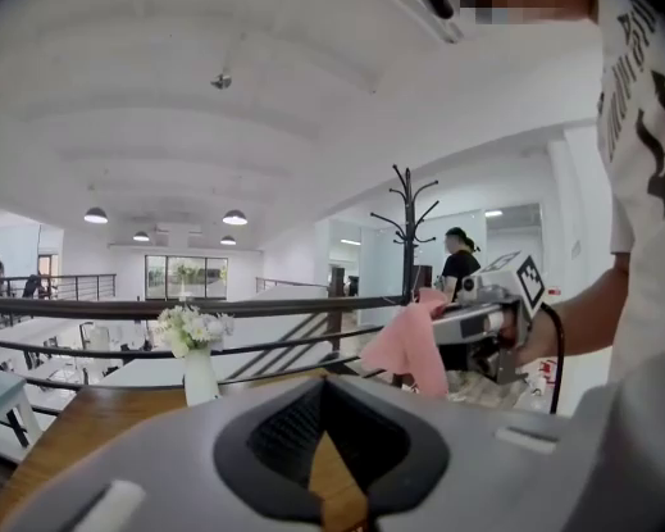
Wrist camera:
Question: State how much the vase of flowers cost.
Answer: The photo can't show what the vase of flowers cost.

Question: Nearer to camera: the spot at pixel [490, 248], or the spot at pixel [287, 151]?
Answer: The spot at pixel [490, 248]

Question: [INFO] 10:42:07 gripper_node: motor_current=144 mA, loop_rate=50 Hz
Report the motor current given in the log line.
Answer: 144 mA

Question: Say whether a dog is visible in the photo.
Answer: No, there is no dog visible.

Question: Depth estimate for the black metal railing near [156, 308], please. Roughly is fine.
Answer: Roughly 0.6m

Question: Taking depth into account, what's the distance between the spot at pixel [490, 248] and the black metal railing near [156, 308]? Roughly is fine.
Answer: Roughly 4.2m

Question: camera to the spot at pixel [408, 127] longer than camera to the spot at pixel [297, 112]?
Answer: No

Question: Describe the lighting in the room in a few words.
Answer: Bright, fairly even indoor light

